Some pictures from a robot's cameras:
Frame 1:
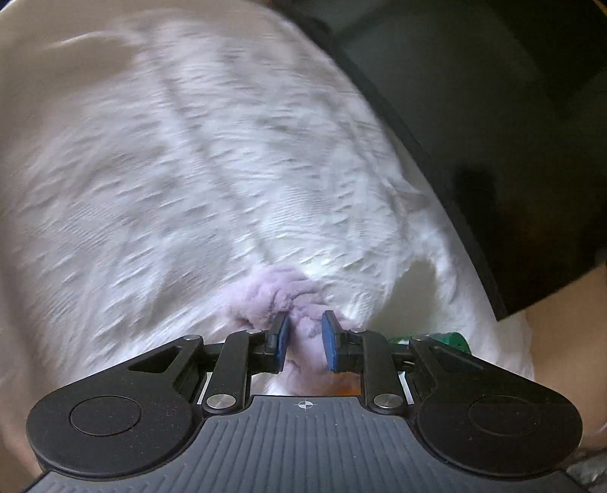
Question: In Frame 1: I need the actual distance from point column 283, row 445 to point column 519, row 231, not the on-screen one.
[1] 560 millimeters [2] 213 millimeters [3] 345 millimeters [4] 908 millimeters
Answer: [3]

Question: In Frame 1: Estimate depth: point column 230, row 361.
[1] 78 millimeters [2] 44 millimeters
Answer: [1]

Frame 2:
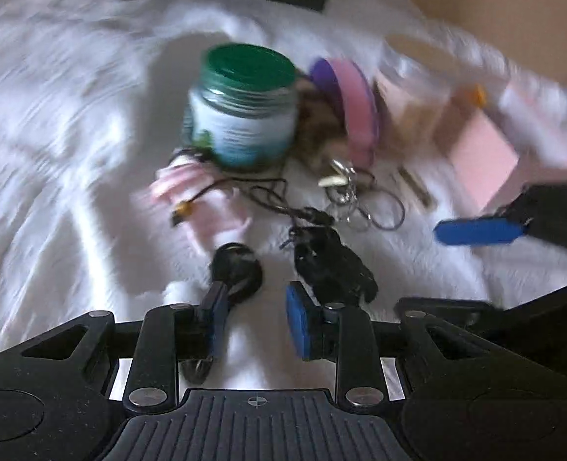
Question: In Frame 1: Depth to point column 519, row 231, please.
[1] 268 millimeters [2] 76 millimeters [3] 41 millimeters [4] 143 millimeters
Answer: [1]

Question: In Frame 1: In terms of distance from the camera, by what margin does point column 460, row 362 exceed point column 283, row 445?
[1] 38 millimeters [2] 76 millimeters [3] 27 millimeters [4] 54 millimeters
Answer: [3]

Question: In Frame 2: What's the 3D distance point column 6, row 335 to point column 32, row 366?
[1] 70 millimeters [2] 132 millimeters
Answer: [2]

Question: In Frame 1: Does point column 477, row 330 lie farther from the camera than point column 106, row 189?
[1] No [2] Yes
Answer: [2]

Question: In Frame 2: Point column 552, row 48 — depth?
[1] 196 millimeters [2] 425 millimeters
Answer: [2]

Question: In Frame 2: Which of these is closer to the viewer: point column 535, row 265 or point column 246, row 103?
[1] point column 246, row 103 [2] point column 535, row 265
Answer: [1]

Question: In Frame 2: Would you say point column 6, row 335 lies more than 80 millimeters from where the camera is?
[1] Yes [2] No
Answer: [1]

